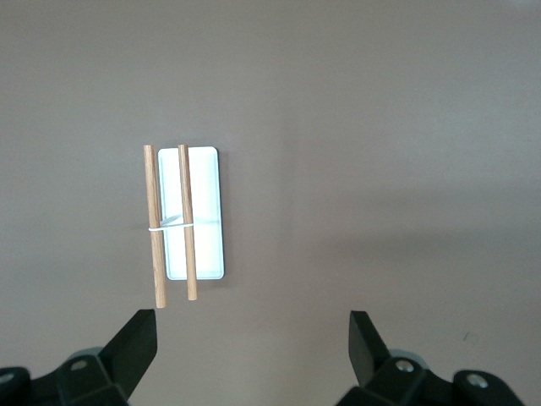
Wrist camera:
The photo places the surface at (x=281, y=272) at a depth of 601 mm.
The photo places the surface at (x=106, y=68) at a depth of 574 mm.
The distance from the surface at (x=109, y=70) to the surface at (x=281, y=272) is 474 mm.
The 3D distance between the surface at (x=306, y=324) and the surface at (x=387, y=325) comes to 150 mm.
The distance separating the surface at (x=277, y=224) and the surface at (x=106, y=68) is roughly 411 mm.
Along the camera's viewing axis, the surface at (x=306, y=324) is 610 mm out.
